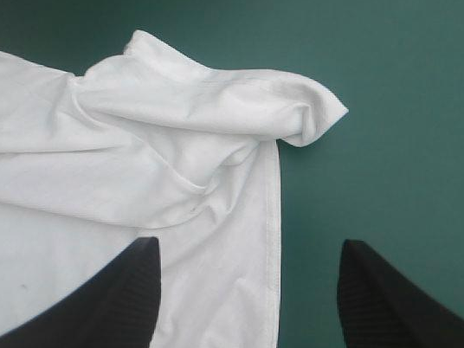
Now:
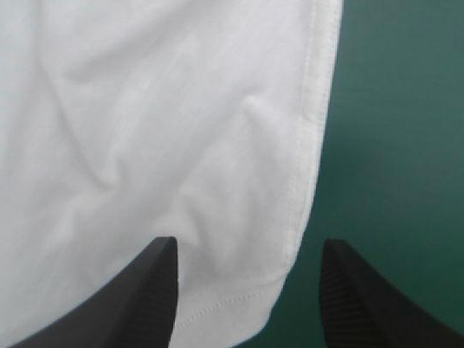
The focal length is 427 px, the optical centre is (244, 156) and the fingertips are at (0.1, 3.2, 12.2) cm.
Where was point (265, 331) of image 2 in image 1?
out of view
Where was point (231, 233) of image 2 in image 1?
out of view
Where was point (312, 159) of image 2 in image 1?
[275, 311]
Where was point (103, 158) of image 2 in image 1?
[164, 318]
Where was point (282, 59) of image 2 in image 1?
[254, 258]
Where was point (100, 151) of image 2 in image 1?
[163, 311]
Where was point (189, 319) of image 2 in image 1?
out of view
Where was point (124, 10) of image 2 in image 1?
[176, 244]
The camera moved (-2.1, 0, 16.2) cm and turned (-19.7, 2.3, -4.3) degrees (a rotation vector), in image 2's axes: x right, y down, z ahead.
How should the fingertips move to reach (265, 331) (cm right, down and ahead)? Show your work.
Same point in image 1: out of view, so can't triangulate
Depth ≈ 17.8 cm
Right of the camera = (x − centre x) × depth ÷ focal length = (265 − 244) × 17.8 ÷ 427 = 0.9 cm
Down from the camera = (y − centre y) × depth ÷ focal length = (331 − 156) × 17.8 ÷ 427 = 7.3 cm
Offset = (right, down, depth) − fingertips = (0.9, 7.3, 17.8) − (0.1, 3.2, 12.2) = (0.8, 4.1, 5.6) cm
Would closing now pinch that exact spot? no
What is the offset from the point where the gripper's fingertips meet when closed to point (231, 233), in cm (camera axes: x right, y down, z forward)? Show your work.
Same point in image 1: out of view, so can't triangulate
Depth ≈ 16.7 cm
Right of the camera = (x − centre x) × depth ÷ focal length = (231 − 244) × 16.7 ÷ 427 = -0.5 cm
Down from the camera = (y − centre y) × depth ÷ focal length = (233 − 156) × 16.7 ÷ 427 = 3.0 cm
Offset = (right, down, depth) − fingertips = (-0.5, 3.0, 16.7) − (0.1, 3.2, 12.2) = (-0.6, -0.2, 4.5) cm
Would closing now pinch that exact spot? no
